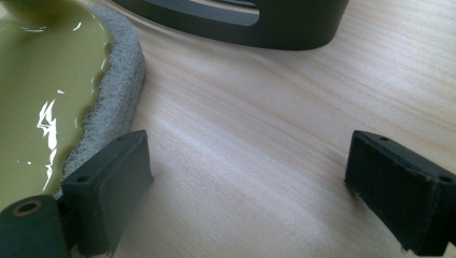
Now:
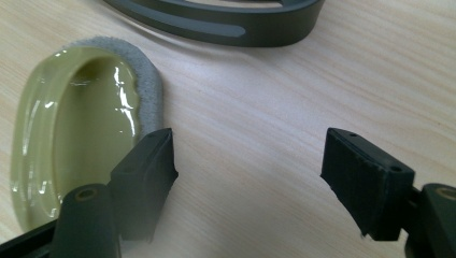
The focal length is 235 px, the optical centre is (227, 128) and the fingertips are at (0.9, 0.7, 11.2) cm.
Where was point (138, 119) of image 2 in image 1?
[97, 88]
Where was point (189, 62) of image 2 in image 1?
[184, 55]
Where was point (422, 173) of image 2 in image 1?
out of view
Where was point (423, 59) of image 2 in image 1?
out of view
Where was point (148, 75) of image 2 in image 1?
[129, 43]
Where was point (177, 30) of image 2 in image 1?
[178, 18]
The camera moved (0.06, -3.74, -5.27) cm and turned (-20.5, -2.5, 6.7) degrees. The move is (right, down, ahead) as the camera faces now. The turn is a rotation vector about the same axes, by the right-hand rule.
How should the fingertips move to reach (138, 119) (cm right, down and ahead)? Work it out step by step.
Match in image 1: (97, 88)
Lens distortion: small
Without the rotation = (97, 88) rotated by (20.5, 2.5, -6.7) degrees = (86, 12)
Shift in y = 12 − 119 = -107 px
Pixels from centre = 12 − 128 = -116 px
Depth = (focal length × move down − pixels from centre × move ahead) ÷ shift = (235 × (-3.74) − (-116) × (-5.27)) ÷ (-107) = (-878.9 − 611.32) ÷ (-107) = -1490.22 ÷ (-107) = 13.9 cm
Right of the camera = (x − centre x) × depth ÷ focal length = (138 − 227) × 13.9 ÷ 235 = -5.3 cm
Down from the camera = (y − centre y) × depth ÷ focal length = (119 − 128) × 13.9 ÷ 235 = -0.5 cm
From the fingertips = (right, down, depth) − fingertips = (-5.3, -0.5, 13.9) − (0.9, 0.7, 11.2) = (-6.2, -1.2, 2.7) cm
Would the fingertips close on that exact spot? no
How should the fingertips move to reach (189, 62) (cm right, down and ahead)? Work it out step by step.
Match in image 1: (184, 55)
Lens distortion: small
Without the rotation = (184, 55) rotated by (20.5, 2.5, -6.7) degrees = (172, -46)
Shift in y = -46 − 62 = -108 px
Pixels from centre = -46 − 128 = -174 px
Depth = (focal length × move down − pixels from centre × move ahead) ÷ shift = (235 × (-3.74) − (-174) × (-5.27)) ÷ (-108) = (-878.9 − 916.98) ÷ (-108) = -1795.88 ÷ (-108) = 16.6 cm
Right of the camera = (x − centre x) × depth ÷ focal length = (189 − 227) × 16.6 ÷ 235 = -2.7 cm
Down from the camera = (y − centre y) × depth ÷ focal length = (62 − 128) × 16.6 ÷ 235 = -4.7 cm
From the fingertips = (right, down, depth) − fingertips = (-2.7, -4.7, 16.6) − (0.9, 0.7, 11.2) = (-3.6, -5.4, 5.4) cm
Would the fingertips close on that exact spot? no
